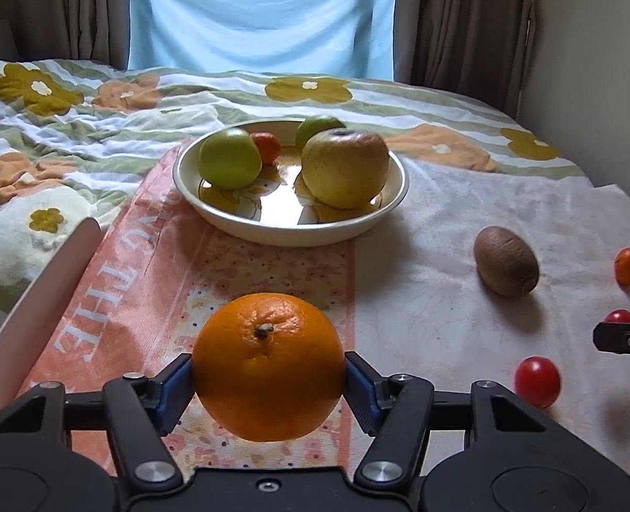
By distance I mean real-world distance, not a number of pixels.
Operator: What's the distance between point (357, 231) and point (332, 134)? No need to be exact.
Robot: Around 9 cm.
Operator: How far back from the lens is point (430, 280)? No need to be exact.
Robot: Point (430, 280) sits about 28 cm away.
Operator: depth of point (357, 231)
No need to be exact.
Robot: Looks like 28 cm.
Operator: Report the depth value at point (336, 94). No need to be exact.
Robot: I'd estimate 110 cm.
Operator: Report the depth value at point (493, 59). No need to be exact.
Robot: Around 136 cm.
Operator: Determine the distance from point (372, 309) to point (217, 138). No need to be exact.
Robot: Roughly 19 cm.
